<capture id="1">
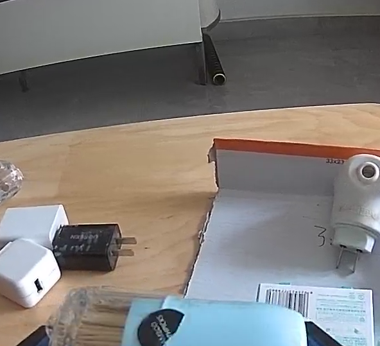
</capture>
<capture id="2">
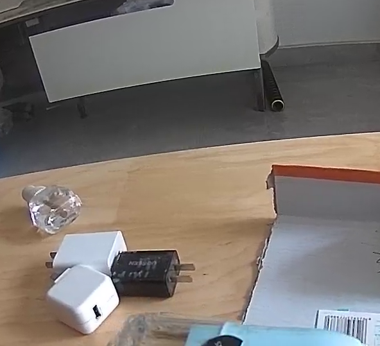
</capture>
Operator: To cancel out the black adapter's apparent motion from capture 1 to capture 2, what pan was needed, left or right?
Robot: right
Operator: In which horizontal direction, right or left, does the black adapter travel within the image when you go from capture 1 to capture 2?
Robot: right
